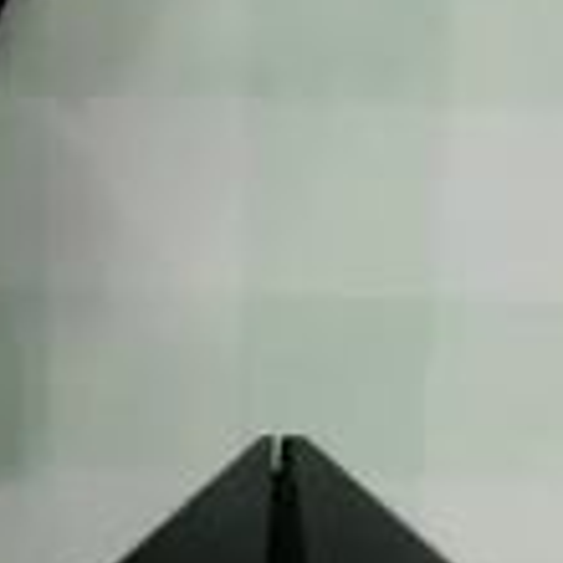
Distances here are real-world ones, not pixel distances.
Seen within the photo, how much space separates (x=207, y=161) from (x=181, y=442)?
0.208 feet

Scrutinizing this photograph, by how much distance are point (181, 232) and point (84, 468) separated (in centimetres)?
5.8

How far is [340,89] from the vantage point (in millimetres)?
241

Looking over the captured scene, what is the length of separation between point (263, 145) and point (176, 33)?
0.096ft

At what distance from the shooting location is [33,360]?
0.255 meters

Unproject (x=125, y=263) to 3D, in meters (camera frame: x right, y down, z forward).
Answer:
(-0.033, -0.004, 0.250)

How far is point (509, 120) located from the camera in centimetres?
24.3

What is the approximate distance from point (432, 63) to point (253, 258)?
2.18 inches

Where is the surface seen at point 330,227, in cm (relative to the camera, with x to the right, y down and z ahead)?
(1.0, -1.1, 24.9)

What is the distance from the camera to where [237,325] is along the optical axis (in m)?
0.254

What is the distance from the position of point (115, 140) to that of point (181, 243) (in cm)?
2.6

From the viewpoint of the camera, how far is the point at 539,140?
0.802ft

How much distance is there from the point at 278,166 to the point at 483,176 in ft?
0.141

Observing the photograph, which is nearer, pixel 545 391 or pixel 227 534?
pixel 227 534

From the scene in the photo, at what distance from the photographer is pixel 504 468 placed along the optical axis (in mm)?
263

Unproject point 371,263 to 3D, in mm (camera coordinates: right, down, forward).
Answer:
(19, -4, 251)

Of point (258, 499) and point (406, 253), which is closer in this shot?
point (258, 499)

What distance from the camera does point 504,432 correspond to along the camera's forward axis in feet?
0.856

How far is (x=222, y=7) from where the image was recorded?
23.7 centimetres

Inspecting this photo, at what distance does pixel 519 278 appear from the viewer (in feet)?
0.827
